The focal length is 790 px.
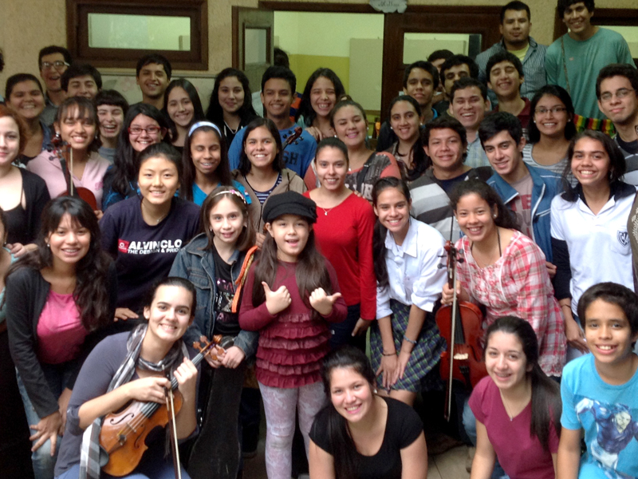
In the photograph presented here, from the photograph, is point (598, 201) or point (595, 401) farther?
point (598, 201)

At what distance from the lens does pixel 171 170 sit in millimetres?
3099

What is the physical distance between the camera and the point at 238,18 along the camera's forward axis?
5.84 metres

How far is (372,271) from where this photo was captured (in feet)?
10.6

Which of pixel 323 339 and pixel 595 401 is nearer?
pixel 595 401

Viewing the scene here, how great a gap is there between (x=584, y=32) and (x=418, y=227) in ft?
7.53

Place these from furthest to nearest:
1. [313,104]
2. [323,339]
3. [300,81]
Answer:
[300,81]
[313,104]
[323,339]

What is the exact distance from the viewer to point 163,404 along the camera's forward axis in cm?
254

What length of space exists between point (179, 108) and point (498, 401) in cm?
227

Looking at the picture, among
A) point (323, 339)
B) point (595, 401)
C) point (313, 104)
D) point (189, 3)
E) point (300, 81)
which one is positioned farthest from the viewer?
point (300, 81)

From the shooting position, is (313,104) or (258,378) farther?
(313,104)

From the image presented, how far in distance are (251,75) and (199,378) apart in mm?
3531

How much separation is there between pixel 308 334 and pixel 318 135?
1.57 m

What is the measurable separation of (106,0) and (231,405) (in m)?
3.87

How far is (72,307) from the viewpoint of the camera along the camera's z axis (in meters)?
2.76

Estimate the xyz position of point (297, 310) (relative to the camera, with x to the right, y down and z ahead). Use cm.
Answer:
(-8, 26, 292)

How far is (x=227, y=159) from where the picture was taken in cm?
349

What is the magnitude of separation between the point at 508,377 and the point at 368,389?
45 cm

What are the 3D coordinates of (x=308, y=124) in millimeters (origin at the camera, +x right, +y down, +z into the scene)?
(-61, -655, 4501)

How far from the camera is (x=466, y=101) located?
150 inches

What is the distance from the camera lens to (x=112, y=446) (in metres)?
2.47

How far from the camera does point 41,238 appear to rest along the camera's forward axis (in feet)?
9.09

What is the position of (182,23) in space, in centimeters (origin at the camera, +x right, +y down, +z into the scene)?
(-101, -160, 589)
